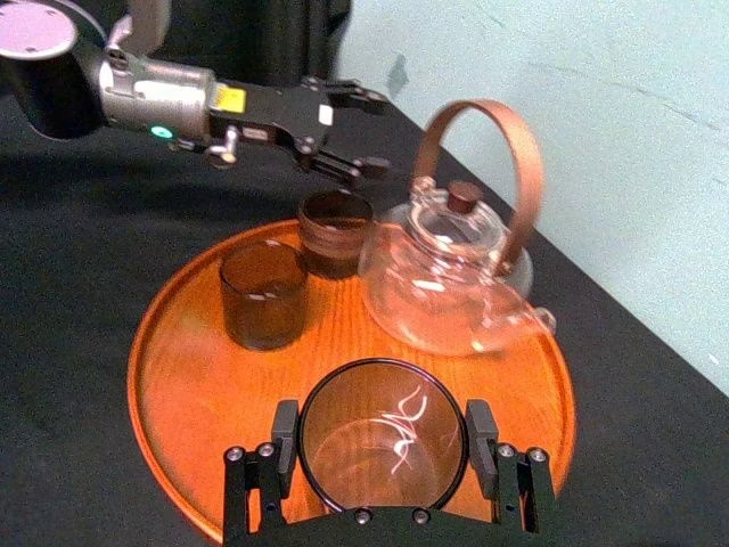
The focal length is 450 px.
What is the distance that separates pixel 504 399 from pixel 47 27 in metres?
0.43

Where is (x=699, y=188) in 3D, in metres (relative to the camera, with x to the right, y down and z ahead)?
(0.281, -0.077, 0.374)

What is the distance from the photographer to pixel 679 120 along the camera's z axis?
379mm

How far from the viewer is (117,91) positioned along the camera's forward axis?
0.34 meters

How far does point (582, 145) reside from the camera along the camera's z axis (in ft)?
1.54

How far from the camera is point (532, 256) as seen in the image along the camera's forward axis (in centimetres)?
49.8

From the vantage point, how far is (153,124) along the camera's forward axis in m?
0.35

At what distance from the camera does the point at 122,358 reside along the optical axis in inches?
13.06

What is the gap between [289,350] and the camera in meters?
0.35

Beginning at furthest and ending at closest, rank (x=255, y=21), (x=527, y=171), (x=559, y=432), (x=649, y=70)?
1. (x=255, y=21)
2. (x=649, y=70)
3. (x=559, y=432)
4. (x=527, y=171)

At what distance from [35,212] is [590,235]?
57.8cm

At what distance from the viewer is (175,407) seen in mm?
304

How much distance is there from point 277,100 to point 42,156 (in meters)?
0.35

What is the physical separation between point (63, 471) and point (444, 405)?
0.781 ft

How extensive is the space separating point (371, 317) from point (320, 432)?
205 millimetres

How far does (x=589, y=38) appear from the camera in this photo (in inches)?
17.31

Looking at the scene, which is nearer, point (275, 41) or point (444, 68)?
point (444, 68)

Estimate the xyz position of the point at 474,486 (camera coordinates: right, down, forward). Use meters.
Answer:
(0.069, 0.133, 0.288)

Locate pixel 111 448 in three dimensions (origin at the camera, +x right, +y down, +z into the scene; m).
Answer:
(-0.162, 0.106, 0.281)

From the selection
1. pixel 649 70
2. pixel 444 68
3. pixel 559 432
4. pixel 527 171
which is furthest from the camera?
pixel 444 68

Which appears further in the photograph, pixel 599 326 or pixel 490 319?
pixel 599 326

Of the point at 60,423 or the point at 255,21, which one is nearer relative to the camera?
the point at 60,423

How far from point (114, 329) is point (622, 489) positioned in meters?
0.39
